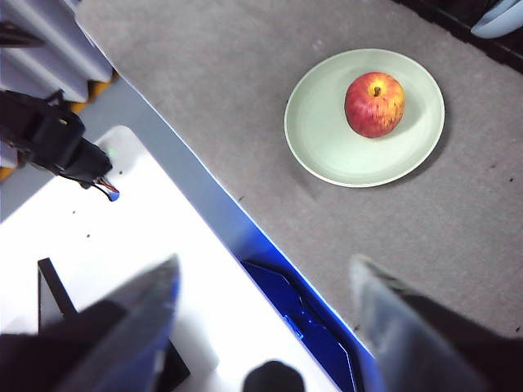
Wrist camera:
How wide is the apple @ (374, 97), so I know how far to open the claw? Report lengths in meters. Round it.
0.07 m.
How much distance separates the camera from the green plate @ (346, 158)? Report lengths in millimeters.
484 mm.
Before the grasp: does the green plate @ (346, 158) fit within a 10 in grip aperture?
Yes.
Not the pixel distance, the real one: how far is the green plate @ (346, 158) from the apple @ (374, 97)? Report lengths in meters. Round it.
0.09 m.
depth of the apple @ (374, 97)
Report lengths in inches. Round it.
17 in.
